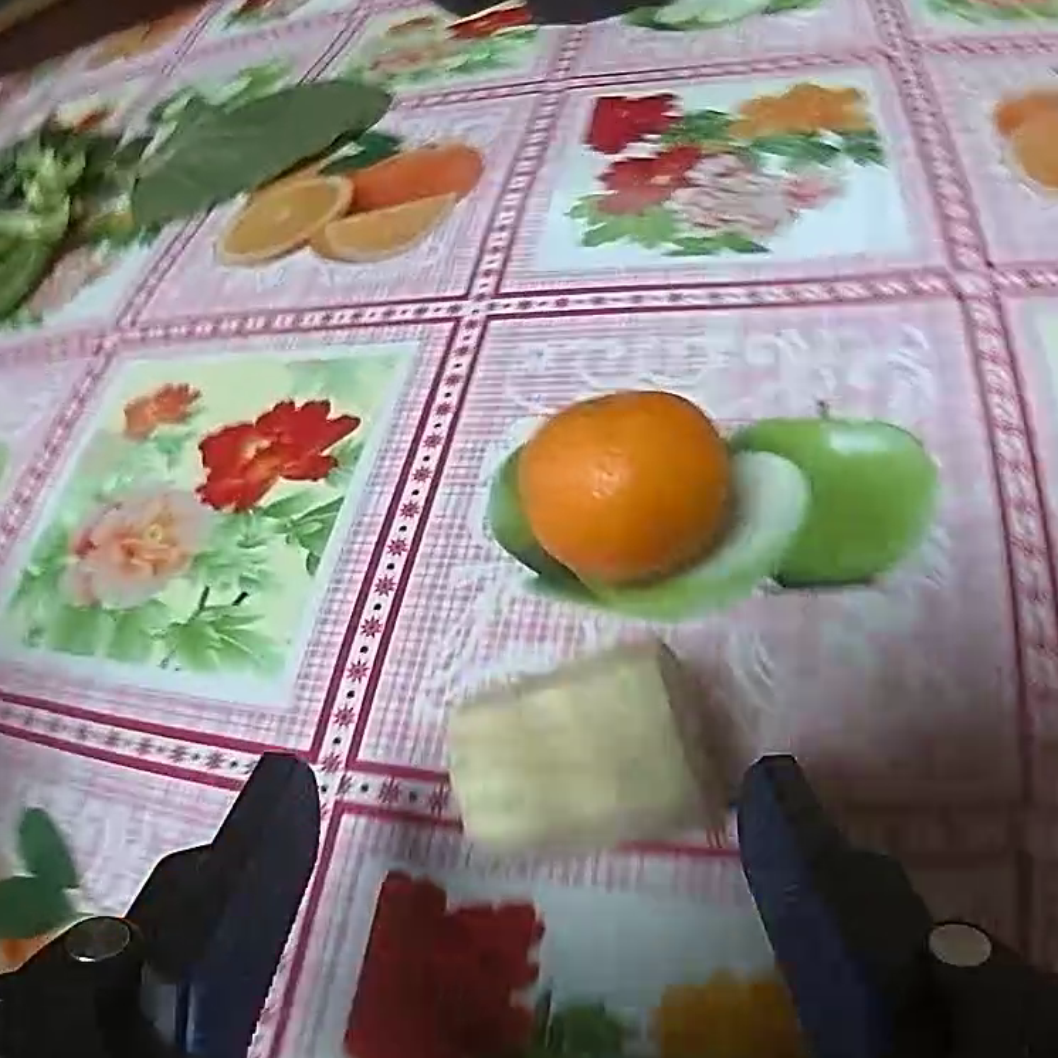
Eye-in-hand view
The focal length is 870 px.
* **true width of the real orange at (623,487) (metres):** 0.035
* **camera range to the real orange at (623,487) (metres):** 0.136
